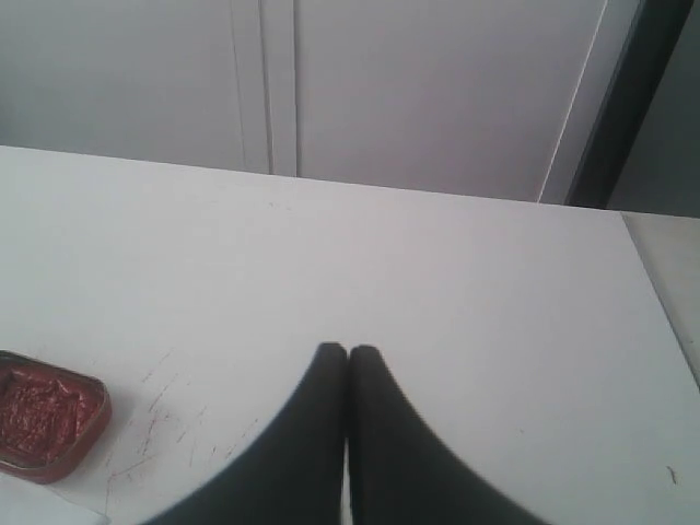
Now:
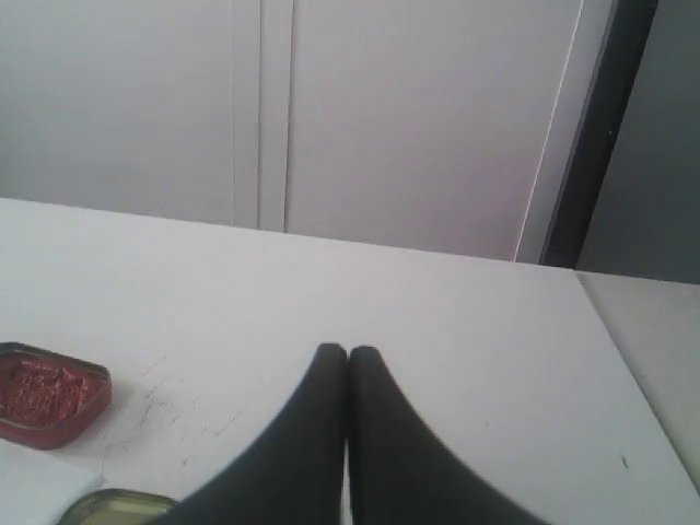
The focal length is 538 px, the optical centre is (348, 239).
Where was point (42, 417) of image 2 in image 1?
[38, 445]
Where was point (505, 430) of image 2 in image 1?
[541, 439]
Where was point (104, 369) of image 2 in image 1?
[99, 382]
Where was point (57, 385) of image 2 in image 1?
[52, 400]
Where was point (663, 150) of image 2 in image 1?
out of view
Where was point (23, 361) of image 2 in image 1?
[14, 370]
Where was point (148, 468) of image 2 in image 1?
[155, 502]
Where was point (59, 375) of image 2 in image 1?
[54, 388]
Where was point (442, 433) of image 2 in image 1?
[472, 446]
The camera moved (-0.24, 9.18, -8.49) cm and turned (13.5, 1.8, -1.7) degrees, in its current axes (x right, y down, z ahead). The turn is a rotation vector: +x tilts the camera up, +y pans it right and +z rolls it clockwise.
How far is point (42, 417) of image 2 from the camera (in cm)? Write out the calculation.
In image 1: (38, 445)
Lens distortion: small
Without the rotation = (38, 445) rotated by (-13.5, -1.8, 1.7) degrees = (-37, 603)
Shift in y = 603 - 417 = 186 px
Pixels from centre = 603 - 239 = 364 px
Depth = (focal length * move down - pixels from centre * move ahead) / shift = (538 * 9.18 - 364 * (-8.49)) / 186 = (4938.84 - (-3090.36)) / 186 = 8029.2 / 186 = 43.2 cm
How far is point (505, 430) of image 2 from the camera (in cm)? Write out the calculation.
In image 1: (541, 439)
Lens distortion: small
Without the rotation = (541, 439) rotated by (-13.5, -1.8, 1.7) degrees = (537, 603)
Shift in y = 603 - 430 = 173 px
Pixels from centre = 603 - 239 = 364 px
Depth = (focal length * move down - pixels from centre * move ahead) / shift = (538 * 9.18 - 364 * (-8.49)) / 173 = (4938.84 - (-3090.36)) / 173 = 8029.2 / 173 = 46.4 cm
